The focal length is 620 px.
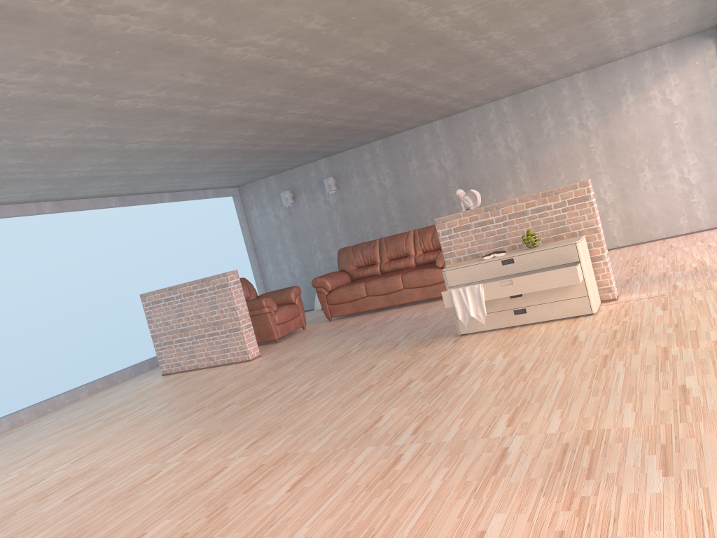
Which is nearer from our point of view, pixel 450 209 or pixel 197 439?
pixel 197 439

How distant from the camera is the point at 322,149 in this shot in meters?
9.36

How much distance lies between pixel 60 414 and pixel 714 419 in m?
6.51

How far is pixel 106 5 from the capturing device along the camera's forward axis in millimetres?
2992

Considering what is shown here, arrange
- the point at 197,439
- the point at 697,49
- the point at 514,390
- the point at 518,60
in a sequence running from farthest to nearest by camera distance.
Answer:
the point at 697,49
the point at 518,60
the point at 197,439
the point at 514,390

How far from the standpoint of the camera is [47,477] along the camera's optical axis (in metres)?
4.35

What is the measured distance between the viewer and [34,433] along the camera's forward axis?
615cm

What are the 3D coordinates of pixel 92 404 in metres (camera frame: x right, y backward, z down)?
(-2.98, -6.98, 1.52)

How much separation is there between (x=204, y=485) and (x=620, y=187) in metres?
7.15

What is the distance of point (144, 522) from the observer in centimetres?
304

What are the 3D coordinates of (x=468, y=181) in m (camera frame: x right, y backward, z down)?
(1.67, -9.39, -1.33)

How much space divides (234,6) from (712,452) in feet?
10.1

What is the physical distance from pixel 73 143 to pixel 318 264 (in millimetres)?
5800

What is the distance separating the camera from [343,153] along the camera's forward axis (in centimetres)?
1022

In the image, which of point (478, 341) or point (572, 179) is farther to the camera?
point (572, 179)

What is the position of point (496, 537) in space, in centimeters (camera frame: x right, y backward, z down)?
(46, -208, 90)

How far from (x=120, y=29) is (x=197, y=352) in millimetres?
4777

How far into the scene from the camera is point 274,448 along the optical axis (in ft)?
12.0

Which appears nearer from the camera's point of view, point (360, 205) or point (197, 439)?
point (197, 439)

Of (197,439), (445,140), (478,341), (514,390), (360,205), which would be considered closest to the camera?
(514,390)

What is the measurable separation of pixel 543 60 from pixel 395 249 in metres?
3.25

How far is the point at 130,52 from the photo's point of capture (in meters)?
3.66

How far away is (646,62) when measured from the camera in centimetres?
812
